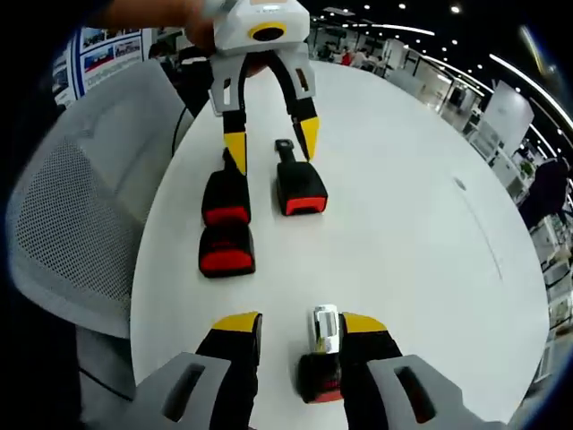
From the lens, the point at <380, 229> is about 225 millimeters away.
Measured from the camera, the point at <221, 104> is 145 millimeters away.
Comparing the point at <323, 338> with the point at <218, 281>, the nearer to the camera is the point at <323, 338>.
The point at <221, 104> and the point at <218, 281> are 171 millimeters apart.
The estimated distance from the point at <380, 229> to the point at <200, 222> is 220 millimeters.
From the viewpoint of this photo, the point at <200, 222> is 205 millimeters away.
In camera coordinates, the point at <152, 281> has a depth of 156 millimeters.
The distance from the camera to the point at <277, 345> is 142 millimeters.
